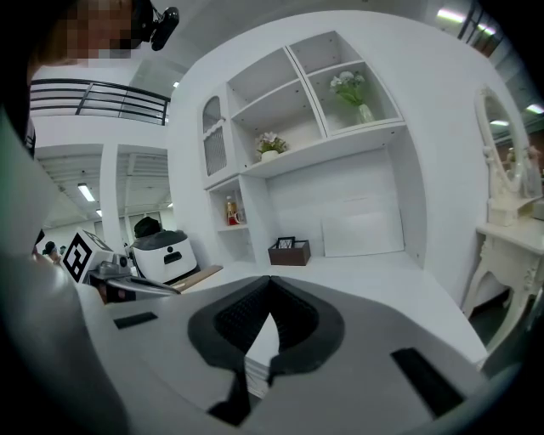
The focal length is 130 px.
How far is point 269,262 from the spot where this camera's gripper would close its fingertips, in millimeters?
620

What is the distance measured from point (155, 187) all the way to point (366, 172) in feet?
15.730

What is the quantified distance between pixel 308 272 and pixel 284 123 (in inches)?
32.20

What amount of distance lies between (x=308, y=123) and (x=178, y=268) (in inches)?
57.53

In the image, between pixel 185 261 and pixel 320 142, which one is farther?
pixel 185 261

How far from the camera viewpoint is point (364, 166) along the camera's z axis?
0.531 meters

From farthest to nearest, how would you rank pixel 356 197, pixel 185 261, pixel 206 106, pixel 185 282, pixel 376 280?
1. pixel 185 261
2. pixel 185 282
3. pixel 206 106
4. pixel 356 197
5. pixel 376 280

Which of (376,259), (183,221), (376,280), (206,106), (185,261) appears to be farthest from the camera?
(183,221)

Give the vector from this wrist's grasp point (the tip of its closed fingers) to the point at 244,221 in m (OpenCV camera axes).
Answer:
(-0.135, -0.020, 0.525)

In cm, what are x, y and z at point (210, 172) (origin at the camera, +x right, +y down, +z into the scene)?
(-35.8, -24.5, 67.6)

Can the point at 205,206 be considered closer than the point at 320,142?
No

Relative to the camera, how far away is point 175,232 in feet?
3.395

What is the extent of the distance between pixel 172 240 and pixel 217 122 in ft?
3.324

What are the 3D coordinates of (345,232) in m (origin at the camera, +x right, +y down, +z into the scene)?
(0.367, 0.089, 0.595)

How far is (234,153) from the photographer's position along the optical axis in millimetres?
568

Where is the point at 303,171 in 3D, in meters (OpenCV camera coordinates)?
(0.172, -0.241, 0.680)

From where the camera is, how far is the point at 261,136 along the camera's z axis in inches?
24.34

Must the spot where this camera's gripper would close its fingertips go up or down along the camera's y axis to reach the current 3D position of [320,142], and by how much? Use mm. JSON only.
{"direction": "up", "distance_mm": 307}

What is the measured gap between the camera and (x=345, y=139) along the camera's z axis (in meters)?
0.384

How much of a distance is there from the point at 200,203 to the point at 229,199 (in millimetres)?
583

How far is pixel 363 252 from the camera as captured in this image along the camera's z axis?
0.540 m

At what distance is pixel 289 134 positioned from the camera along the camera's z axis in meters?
0.670

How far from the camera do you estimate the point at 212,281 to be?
59.6cm

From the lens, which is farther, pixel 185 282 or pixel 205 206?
pixel 205 206

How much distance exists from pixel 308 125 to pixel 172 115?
2.376 m

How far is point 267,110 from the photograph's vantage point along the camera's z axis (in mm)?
565

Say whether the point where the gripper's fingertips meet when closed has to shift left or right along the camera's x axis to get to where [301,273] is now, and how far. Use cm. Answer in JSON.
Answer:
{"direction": "right", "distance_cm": 13.5}
